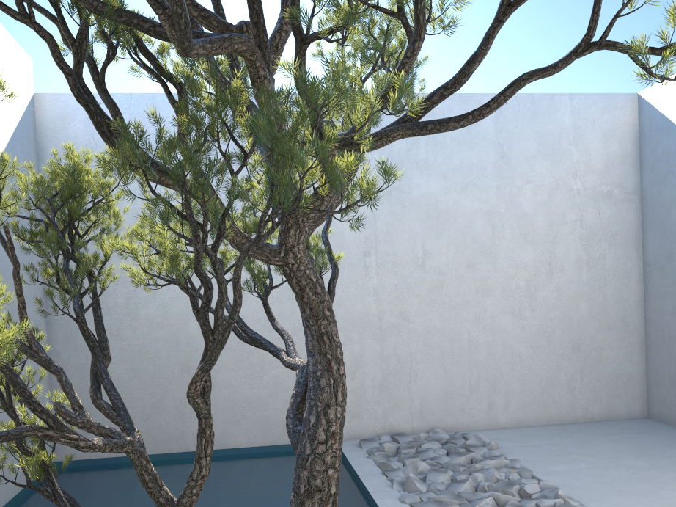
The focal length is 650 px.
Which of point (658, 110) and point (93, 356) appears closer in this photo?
point (93, 356)

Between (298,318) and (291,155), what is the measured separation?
3.85 meters

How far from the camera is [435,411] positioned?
5.20 meters

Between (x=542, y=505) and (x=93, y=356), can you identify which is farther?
(x=542, y=505)

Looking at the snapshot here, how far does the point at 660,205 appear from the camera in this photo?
17.5ft

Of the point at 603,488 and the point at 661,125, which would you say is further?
the point at 661,125

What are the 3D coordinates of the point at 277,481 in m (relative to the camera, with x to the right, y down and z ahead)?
(-0.40, 1.50, 4.16)

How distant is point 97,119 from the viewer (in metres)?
1.73

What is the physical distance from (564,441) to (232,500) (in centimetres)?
252

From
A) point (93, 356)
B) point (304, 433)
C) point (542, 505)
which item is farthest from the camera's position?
point (542, 505)

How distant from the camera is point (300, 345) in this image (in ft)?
16.7

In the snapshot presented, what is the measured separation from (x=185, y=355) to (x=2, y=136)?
1952 mm

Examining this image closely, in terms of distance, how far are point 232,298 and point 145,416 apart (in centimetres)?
111

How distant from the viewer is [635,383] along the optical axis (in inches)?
216

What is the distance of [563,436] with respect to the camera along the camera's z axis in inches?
193

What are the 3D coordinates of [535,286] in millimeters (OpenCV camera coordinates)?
(1641, 276, 5397)

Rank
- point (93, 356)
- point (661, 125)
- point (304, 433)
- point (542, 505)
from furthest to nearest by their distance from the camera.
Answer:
point (661, 125) → point (542, 505) → point (93, 356) → point (304, 433)

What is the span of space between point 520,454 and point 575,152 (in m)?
2.59

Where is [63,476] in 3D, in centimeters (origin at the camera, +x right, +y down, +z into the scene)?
(-196, 159, 449)

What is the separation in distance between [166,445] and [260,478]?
1017 mm

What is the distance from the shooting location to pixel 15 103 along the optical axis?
4.48m

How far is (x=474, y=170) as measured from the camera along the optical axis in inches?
212

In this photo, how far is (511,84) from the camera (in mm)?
1511
